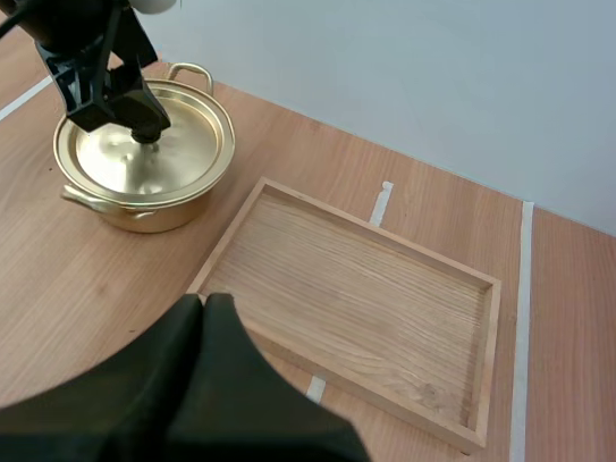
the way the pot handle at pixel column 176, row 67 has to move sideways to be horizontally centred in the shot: right.
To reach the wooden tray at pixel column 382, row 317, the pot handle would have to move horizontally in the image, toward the right.
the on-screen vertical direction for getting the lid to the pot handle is up
